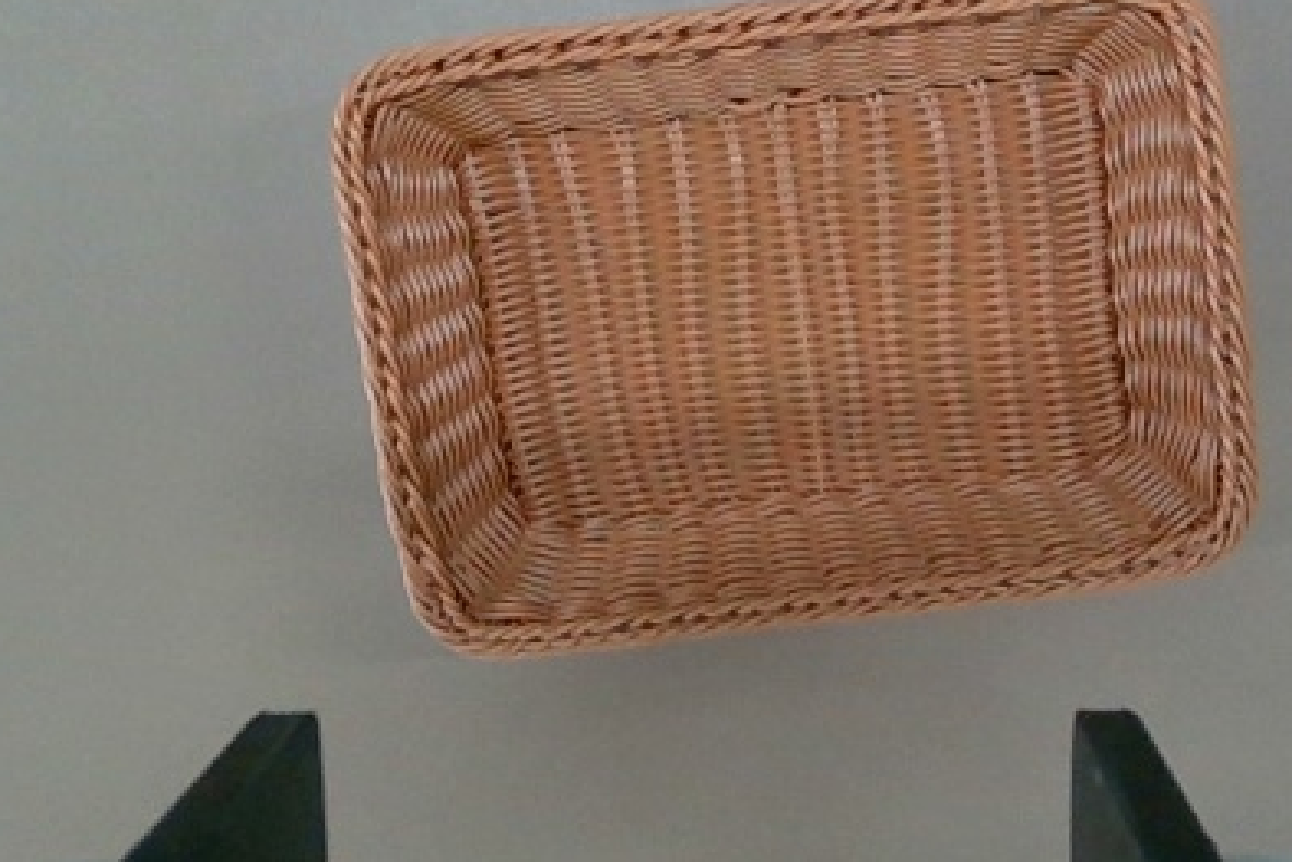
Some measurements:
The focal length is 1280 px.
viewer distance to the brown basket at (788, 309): 21 inches
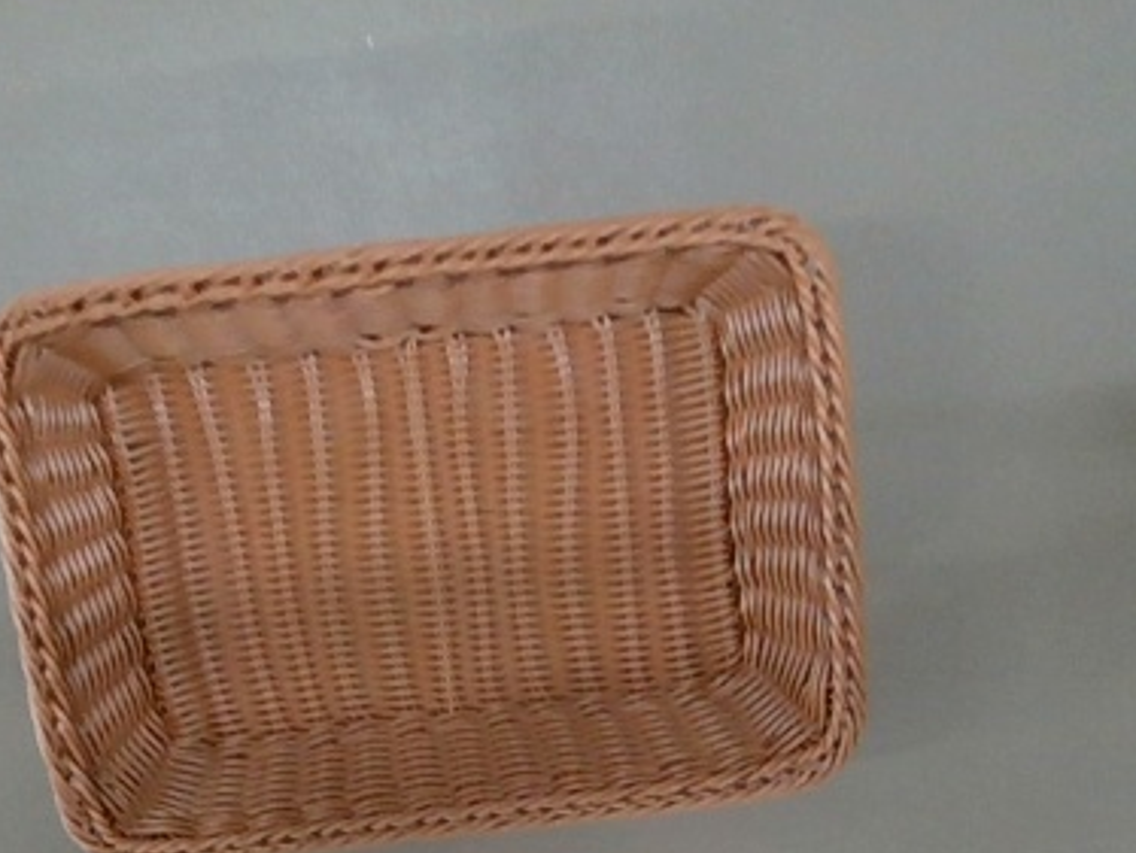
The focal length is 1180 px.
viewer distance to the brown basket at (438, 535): 21 inches
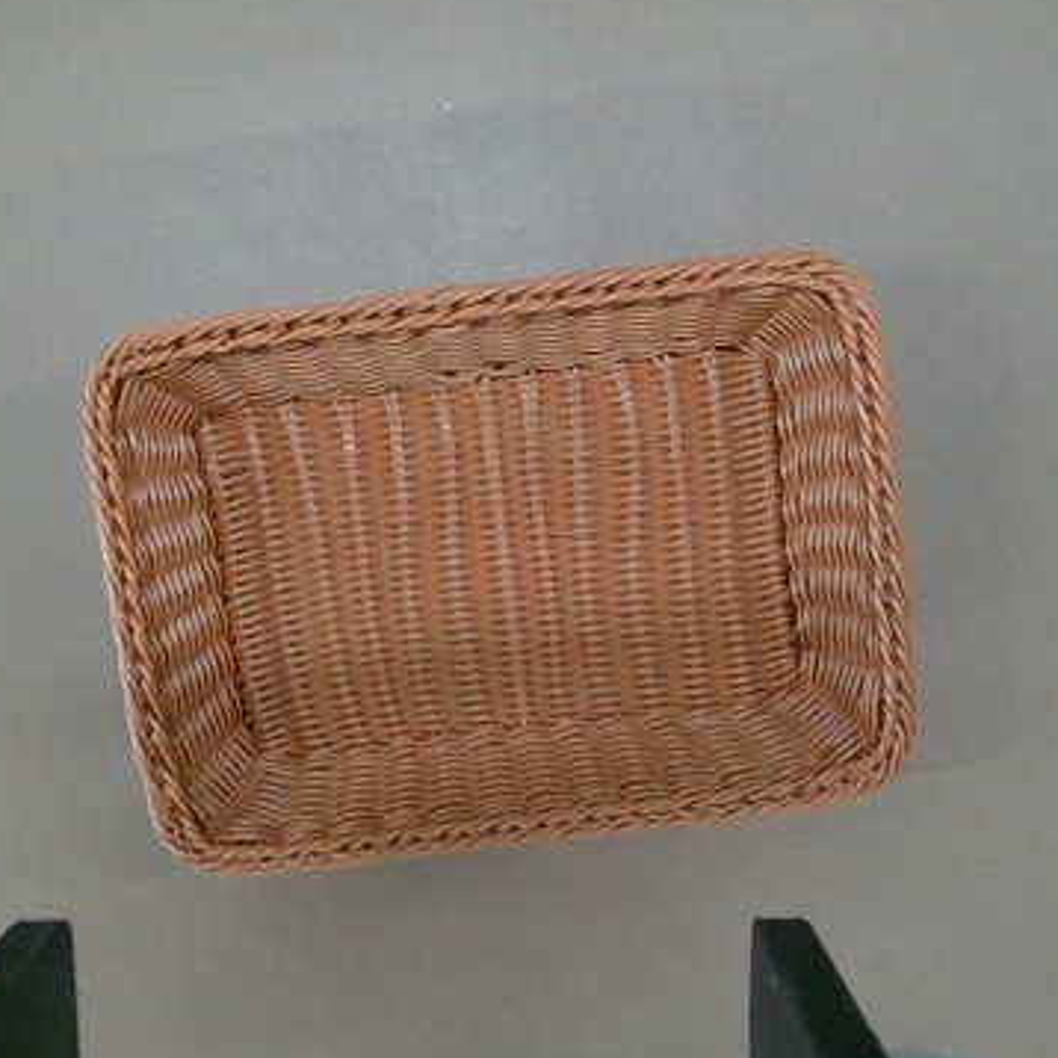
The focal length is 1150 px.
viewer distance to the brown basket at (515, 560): 22 inches
